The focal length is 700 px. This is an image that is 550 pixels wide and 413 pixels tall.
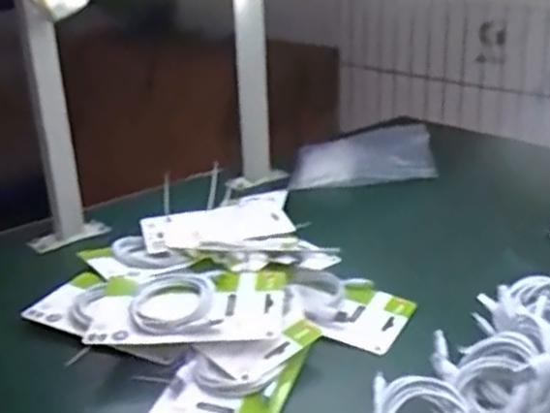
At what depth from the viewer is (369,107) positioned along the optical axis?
1.969 meters

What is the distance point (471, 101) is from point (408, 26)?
27.6 cm

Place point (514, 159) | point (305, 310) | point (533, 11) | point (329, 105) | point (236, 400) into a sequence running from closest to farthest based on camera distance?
point (236, 400) < point (305, 310) < point (514, 159) < point (533, 11) < point (329, 105)

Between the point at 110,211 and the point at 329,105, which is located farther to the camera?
the point at 329,105

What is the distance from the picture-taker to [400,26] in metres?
1.922

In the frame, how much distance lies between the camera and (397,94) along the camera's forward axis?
195.4 centimetres

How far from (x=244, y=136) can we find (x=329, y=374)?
0.474m

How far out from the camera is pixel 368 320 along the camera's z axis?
0.701m

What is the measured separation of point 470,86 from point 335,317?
1285 millimetres

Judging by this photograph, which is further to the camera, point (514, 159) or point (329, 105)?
point (329, 105)

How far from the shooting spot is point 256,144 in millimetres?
1055

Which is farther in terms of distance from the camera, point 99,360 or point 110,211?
point 110,211

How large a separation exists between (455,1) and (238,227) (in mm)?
1149

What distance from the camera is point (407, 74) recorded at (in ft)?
6.361

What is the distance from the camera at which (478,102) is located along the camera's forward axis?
1830 mm

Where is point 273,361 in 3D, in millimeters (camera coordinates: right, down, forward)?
(-1, 137, 618)

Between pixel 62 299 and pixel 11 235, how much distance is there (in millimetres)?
247

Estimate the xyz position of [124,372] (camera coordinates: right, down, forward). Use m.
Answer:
(-0.140, 0.155, 0.655)

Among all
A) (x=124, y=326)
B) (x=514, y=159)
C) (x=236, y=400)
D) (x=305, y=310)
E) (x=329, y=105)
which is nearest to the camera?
(x=236, y=400)

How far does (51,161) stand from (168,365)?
14.09 inches

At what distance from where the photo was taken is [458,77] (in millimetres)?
1841

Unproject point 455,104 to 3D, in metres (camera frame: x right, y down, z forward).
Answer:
(0.486, -0.275, 1.858)

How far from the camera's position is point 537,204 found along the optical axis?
4.152 ft
